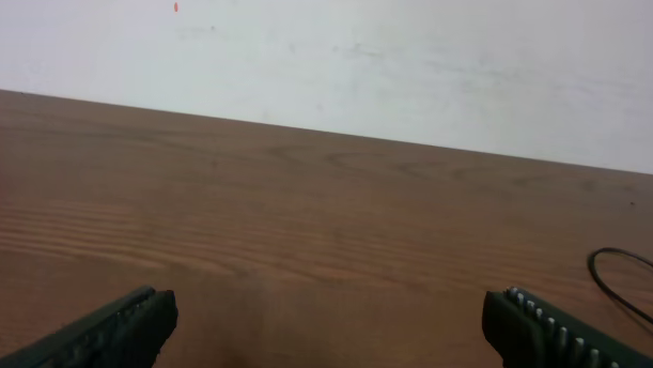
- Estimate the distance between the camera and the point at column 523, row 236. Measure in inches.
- 16.8 in
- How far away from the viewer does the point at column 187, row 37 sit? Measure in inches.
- 20.7 in
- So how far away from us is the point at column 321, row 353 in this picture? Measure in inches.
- 10.3 in
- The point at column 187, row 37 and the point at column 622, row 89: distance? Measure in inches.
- 28.5 in
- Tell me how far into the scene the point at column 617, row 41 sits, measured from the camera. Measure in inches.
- 21.3 in
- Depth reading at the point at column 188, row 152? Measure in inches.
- 19.3 in
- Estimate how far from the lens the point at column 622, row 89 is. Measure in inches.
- 22.9 in
